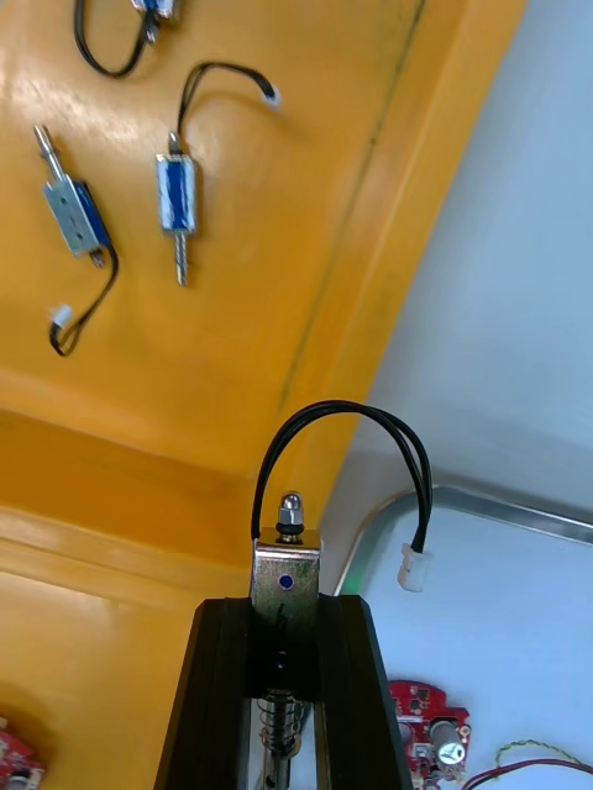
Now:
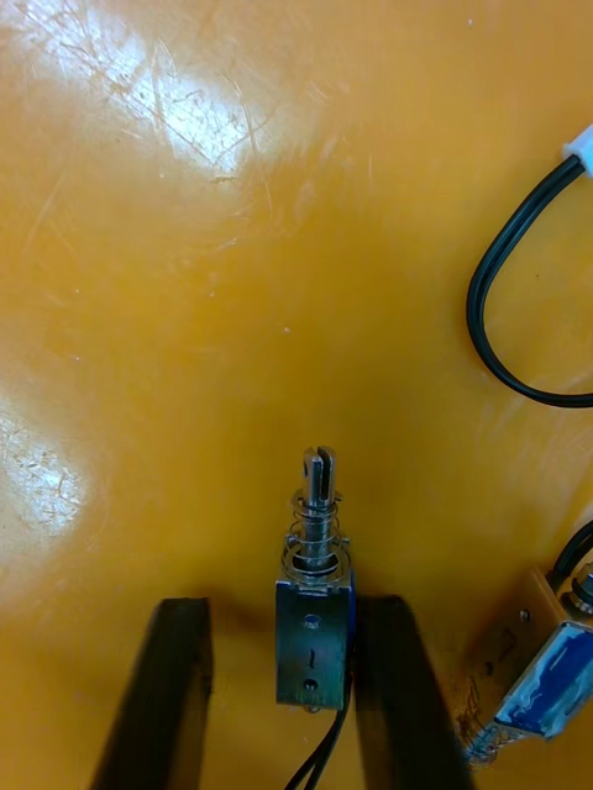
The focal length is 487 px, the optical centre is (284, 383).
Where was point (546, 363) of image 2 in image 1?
[128, 64]
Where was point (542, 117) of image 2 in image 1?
out of view
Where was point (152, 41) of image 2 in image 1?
out of view
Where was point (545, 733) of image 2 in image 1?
[188, 228]
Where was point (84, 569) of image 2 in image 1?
out of view
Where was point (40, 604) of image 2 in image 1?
out of view
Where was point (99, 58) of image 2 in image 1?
out of view
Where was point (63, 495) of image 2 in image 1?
out of view
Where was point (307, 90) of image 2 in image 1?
out of view
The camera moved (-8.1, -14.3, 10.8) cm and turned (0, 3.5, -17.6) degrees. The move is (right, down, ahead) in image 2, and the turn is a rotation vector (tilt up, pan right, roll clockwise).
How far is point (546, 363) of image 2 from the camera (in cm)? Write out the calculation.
Match in image 1: (128, 64)
Lens distortion: small
Without the rotation = (128, 64) rotated by (0, -3.5, 17.6) degrees = (201, 22)
Shift in x = 201 - 546 = -345 px
Pixels from centre = 201 - 284 = -83 px
Depth = (focal length × move right - pixels from centre × move ahead) / shift = (487 × (-8.1) - (-83) × 10.8) / (-345) = (-3944.7 - (-896.4)) / (-345) = -3048.3 / (-345) = 8.8 cm
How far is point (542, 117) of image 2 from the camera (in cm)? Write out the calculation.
Match in image 1: out of view, so can't triangulate
Depth ≈ 7.6 cm
